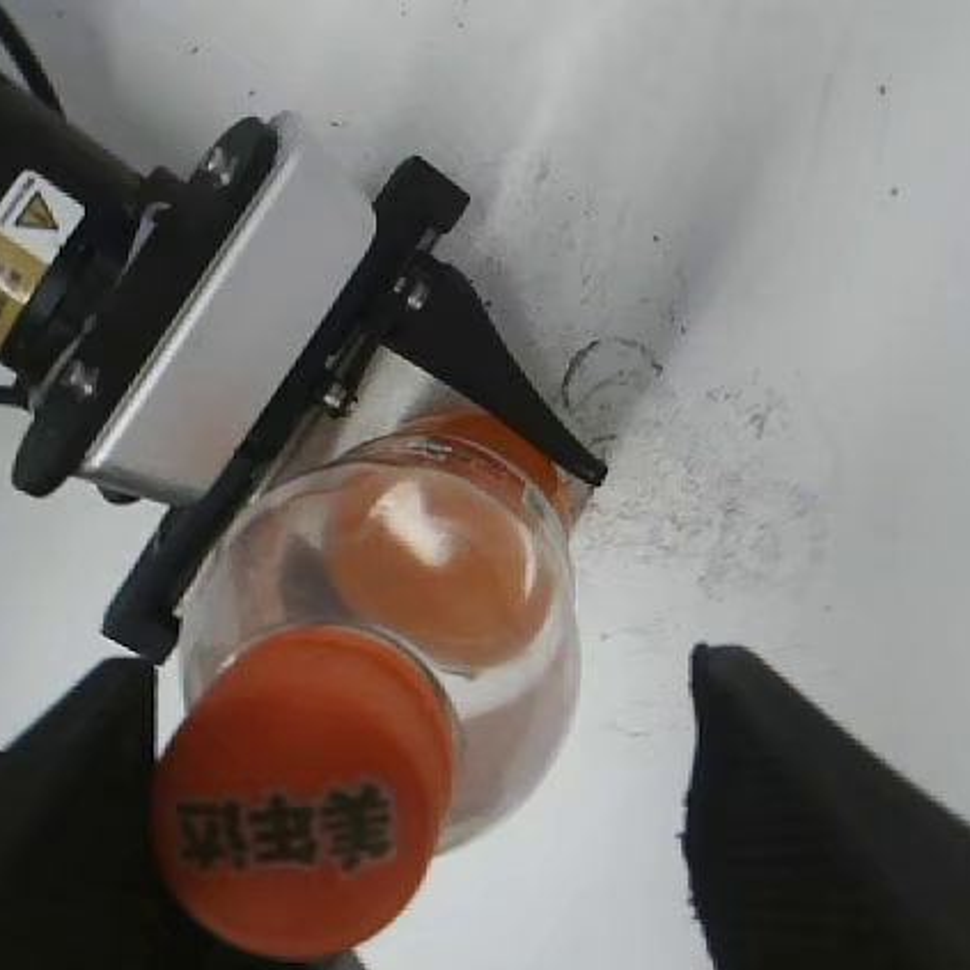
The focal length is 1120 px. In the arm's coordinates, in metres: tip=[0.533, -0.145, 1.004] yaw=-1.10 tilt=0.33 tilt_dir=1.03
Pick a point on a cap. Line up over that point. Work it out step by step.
Cap: pixel (303, 785)
Spot straight below the gripper: (427, 742)
Gap right in the image ≈ -0.008 m
Gap up in the image ≈ 0.001 m
Image right, in the arm's axes = (cos(yaw), sin(yaw)) = (cos(-1.10), sin(-1.10)) = (0.454, -0.891)
Image up, in the arm's axes = (-sin(yaw), cos(yaw)) = (0.891, 0.454)
Move = gap right × image right + gap up × image up = -0.008 × (0.454, -0.891) + 0.001 × (0.891, 0.454) = (-0.003, 0.008) m
New position = tip + move = (0.533, -0.145) + (-0.003, 0.008) = (0.530, -0.137) m
Length of the move = √((-0.003)² + 0.008²) = 0.009 m
Lined up to begin with (within 0.02 m)? 0.009 < 0.02, so yes
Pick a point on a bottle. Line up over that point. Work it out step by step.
Bottle: pixel (379, 652)
Spot straight below the gripper: (427, 742)
Gap right in the image ≈ -0.004 m
Gap up in the image ≈ 0.011 m
Image right, in the arm's axes = (cos(yaw), sin(yaw)) = (cos(-1.10), sin(-1.10)) = (0.454, -0.891)
Image up, in the arm's axes = (-sin(yaw), cos(yaw)) = (0.891, 0.454)
Move = gap right × image right + gap up × image up = -0.004 × (0.454, -0.891) + 0.011 × (0.891, 0.454) = (0.008, 0.009) m
New position = tip + move = (0.533, -0.145) + (0.008, 0.009) = (0.541, -0.136) m
Length of the move = √(0.008² + 0.009²) = 0.012 m
Lined up to begin with (within 0.02 m)? 0.012 < 0.02, so yes
